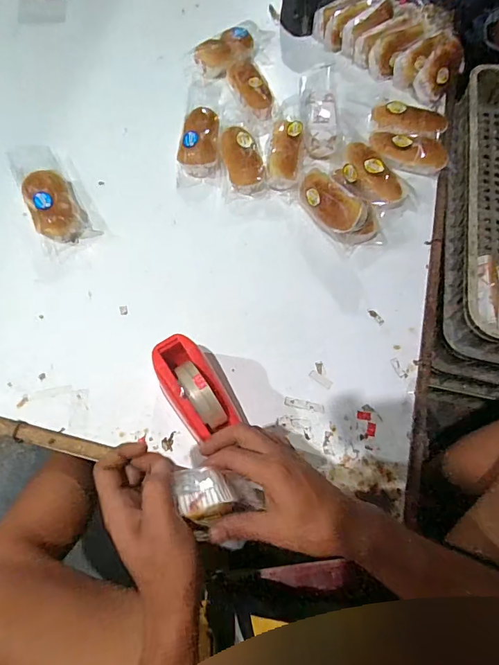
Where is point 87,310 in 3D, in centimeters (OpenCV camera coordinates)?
(-27.2, -3.7, 68.7)

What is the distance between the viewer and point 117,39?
0.96m

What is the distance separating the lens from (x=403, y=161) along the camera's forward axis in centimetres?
79.9

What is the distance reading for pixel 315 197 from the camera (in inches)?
27.47

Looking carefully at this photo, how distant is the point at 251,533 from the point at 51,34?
1.16 metres

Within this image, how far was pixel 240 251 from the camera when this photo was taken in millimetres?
707

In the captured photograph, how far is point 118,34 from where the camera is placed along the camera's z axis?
3.178ft

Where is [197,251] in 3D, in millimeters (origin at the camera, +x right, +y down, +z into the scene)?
(-91, -141, 714)

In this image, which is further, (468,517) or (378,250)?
(378,250)

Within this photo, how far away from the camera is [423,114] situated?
2.685 feet

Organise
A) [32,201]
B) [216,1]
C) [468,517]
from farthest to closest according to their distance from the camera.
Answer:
1. [216,1]
2. [32,201]
3. [468,517]

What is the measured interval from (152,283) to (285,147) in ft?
1.17

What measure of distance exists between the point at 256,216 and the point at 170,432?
394mm

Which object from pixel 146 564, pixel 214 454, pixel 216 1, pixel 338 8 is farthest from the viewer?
pixel 216 1

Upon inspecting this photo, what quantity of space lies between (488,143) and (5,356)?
1.05m

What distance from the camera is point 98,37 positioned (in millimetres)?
964

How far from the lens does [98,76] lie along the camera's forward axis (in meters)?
0.92

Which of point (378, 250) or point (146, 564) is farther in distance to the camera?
point (378, 250)

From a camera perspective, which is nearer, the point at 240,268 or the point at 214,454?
the point at 214,454

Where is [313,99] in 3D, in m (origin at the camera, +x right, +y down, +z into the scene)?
(0.129, -0.471, 0.825)

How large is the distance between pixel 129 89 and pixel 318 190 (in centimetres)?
52.7

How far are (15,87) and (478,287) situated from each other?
3.309 feet

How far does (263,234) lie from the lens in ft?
2.33
